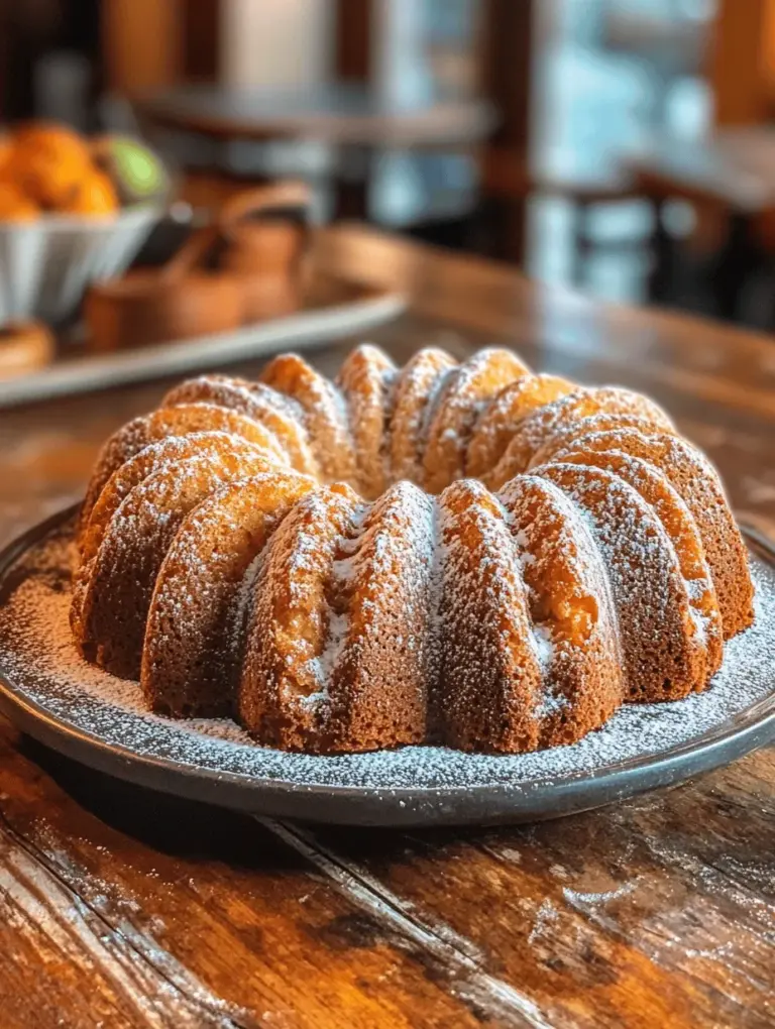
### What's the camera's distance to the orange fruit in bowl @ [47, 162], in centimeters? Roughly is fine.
Looking through the camera, the orange fruit in bowl @ [47, 162] is about 136 centimeters away.

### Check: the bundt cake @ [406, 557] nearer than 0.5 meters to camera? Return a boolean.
False

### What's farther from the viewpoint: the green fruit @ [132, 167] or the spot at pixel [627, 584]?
Checking the green fruit @ [132, 167] against the spot at pixel [627, 584], the farther from the camera turns out to be the green fruit @ [132, 167].

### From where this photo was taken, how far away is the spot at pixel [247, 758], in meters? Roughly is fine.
The camera sees the spot at pixel [247, 758] at a depth of 0.82 meters.

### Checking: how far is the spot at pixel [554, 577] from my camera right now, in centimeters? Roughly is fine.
The spot at pixel [554, 577] is at a depth of 84 centimeters.

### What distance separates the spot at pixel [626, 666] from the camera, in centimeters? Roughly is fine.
The depth of the spot at pixel [626, 666] is 86 centimeters.

